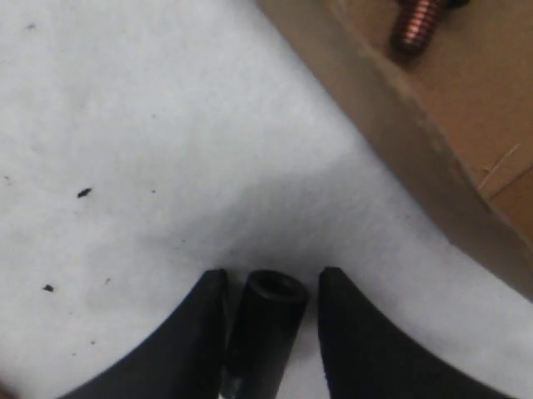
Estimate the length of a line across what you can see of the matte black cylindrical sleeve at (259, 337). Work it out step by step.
True size ≈ 1.6 cm
Endpoints: (233, 329), (290, 347)
Apparent size = √((290 - 233)² + (347 - 329)²) = 60 px
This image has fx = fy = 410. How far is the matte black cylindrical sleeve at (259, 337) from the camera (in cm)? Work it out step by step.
Depth = focal length × true size / apparent size = 410 × 1.6 / 60 = 10.9 cm
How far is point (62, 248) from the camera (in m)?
0.120
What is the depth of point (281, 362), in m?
0.111
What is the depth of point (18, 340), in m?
0.126
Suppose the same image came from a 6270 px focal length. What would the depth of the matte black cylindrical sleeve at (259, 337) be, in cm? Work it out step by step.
Depth = focal length × true size / apparent size = 6270 × 1.6 / 60 = 167.2 cm
